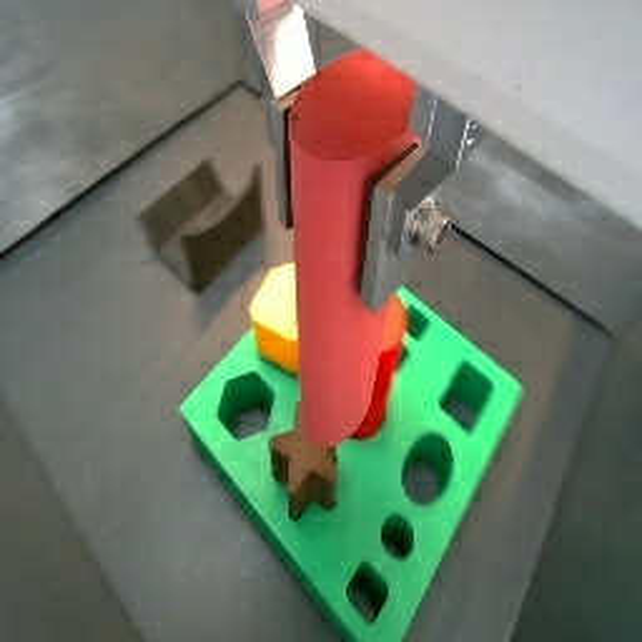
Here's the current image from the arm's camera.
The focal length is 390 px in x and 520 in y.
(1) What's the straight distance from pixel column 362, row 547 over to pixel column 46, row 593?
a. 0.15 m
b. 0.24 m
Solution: b
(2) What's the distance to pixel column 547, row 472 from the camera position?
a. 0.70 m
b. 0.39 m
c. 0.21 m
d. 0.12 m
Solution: b
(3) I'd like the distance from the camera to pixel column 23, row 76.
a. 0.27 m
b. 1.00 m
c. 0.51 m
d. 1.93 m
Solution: c
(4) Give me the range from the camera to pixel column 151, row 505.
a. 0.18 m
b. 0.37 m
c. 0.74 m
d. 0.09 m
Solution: b
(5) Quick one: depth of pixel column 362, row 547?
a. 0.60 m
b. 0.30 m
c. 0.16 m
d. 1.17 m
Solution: b
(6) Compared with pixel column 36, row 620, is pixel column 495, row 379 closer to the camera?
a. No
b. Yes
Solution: a
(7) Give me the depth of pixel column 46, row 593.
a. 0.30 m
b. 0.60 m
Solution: a
